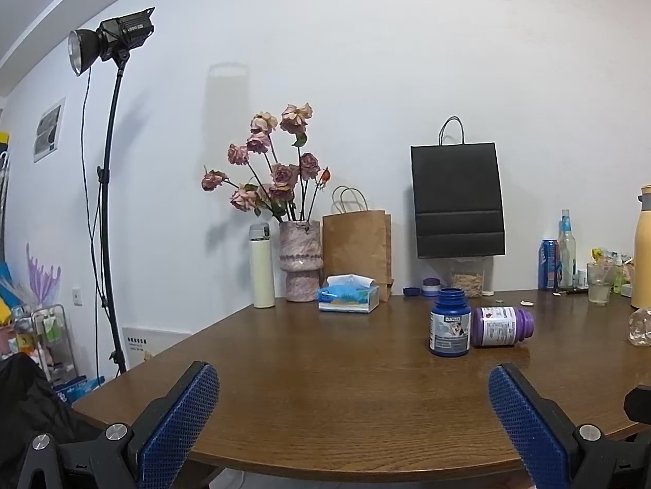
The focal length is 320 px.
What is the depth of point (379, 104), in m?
0.96
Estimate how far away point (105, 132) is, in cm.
107.5
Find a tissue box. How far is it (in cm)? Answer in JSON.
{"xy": [344, 293], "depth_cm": 78.5}
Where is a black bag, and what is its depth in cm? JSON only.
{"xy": [457, 189], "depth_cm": 84.2}
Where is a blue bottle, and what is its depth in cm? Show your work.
Pixel: (451, 312)
Endpoints: (430, 321), (470, 323)
Apparent size = sqrt((470 - 430)^2 + (323 - 321)^2) = 40 px
Physical size ≈ 6.1 cm
Depth = focal length * physical size / apparent size = 320 * 6.1 / 40 = 48.8 cm
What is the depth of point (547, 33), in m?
0.83
